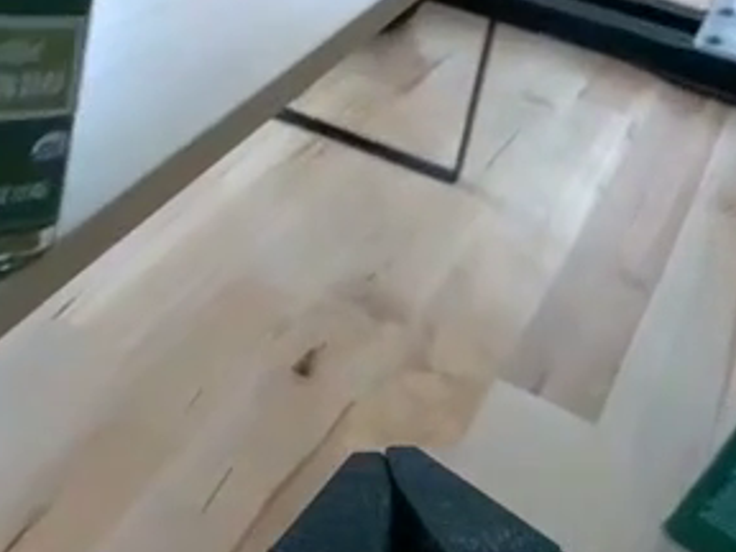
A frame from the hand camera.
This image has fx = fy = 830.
Operator: Give the depth of the point at (221, 530) relative to the camera. [centimetres] Reply in plain English.
Robot: Looking through the camera, the point at (221, 530) is about 28.3 cm away.
Operator: Could you figure out which of the point at (136, 195) and the point at (8, 256) is farther away? Reply in plain English.
Robot: Between the point at (136, 195) and the point at (8, 256), the one lying at greater depth is the point at (136, 195).
Operator: Is the point at (476, 415) at less than 20 cm from the camera?
Robot: No
Operator: What's the range from the camera to the point at (290, 93), in centimetres? Reply in plain English.
Robot: In camera coordinates, the point at (290, 93) has a depth of 23.7 cm.
Operator: From the camera, how far is the point at (77, 399), in centimetres? Reply in plain English.
Robot: From where the picture was taken, the point at (77, 399) is about 31.7 cm away.
Operator: Quick one: depth of the point at (152, 123), in centimetres? Reply in plain English.
Robot: Looking through the camera, the point at (152, 123) is about 20.1 cm away.
